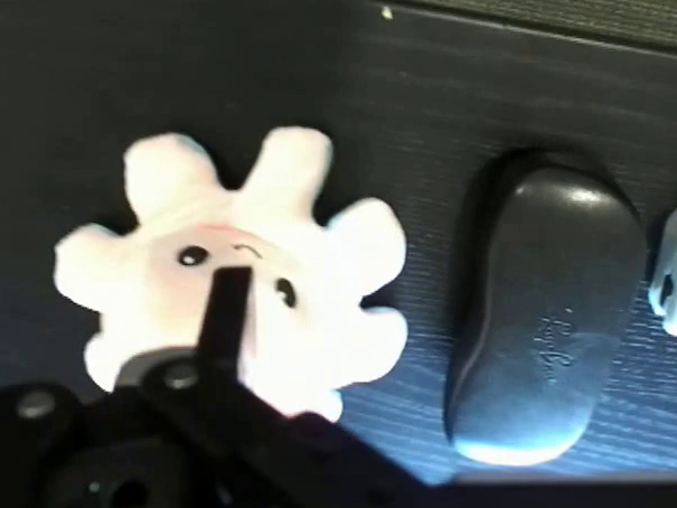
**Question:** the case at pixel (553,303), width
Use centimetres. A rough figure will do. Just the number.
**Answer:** 8

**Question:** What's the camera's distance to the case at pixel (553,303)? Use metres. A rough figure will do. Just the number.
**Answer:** 0.39

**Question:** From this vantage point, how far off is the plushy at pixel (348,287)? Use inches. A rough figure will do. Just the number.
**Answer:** 16

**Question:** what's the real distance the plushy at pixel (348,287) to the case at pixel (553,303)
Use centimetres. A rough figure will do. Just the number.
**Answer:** 10

